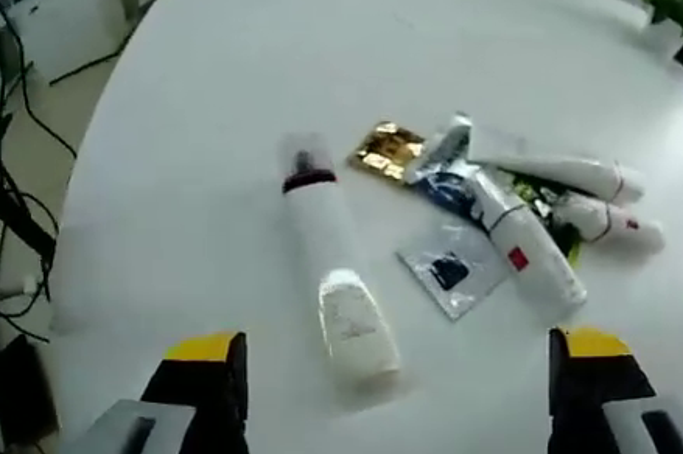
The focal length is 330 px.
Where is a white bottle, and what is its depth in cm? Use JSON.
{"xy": [360, 341], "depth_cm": 14.9}
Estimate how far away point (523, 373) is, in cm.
17.8
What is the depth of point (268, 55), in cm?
35.3
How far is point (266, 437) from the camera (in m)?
0.140
